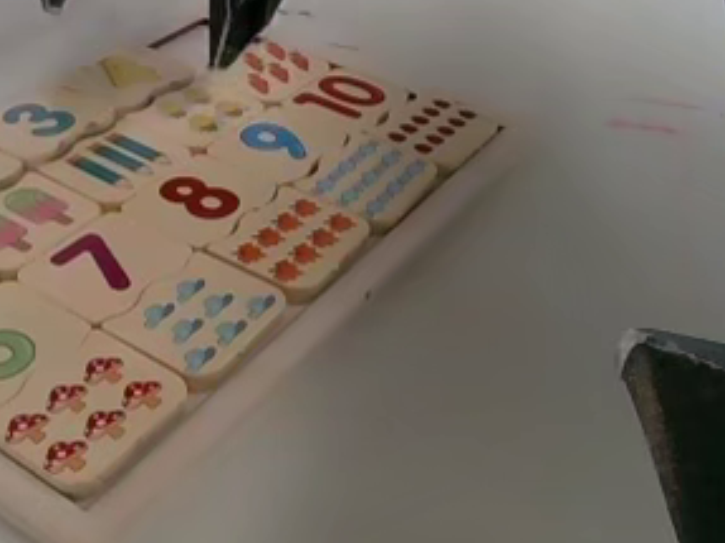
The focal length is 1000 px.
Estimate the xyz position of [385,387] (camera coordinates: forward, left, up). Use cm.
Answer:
(21.5, -0.4, -2.4)

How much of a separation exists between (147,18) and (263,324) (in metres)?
0.17

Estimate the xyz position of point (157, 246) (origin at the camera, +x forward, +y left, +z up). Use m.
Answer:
(0.235, 0.049, 0.006)

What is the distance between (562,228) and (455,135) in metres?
0.04

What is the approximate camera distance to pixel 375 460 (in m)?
0.20

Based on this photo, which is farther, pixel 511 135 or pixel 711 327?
pixel 511 135

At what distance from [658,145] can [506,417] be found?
0.14 meters

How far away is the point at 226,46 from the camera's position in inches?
11.48

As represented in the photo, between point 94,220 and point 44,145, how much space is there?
0.121 ft

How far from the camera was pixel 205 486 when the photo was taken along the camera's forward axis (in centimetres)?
18.6

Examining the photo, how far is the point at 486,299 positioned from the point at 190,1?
182 millimetres

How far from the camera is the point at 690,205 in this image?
29.2 cm

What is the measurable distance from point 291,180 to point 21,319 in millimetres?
87

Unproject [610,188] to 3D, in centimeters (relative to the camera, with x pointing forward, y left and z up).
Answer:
(29.4, -6.8, 2.4)

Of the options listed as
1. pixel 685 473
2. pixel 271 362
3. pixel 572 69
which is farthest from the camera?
pixel 572 69

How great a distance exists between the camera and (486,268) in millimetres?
255

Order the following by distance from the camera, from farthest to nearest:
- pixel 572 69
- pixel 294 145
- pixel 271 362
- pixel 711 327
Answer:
1. pixel 572 69
2. pixel 294 145
3. pixel 711 327
4. pixel 271 362

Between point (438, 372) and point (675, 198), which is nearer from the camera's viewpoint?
point (438, 372)

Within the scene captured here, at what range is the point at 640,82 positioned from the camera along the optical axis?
351 mm

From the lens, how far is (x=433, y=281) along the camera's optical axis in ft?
0.81

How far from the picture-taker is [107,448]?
186 mm

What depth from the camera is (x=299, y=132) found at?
28.7cm

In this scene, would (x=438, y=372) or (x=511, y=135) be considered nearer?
(x=438, y=372)
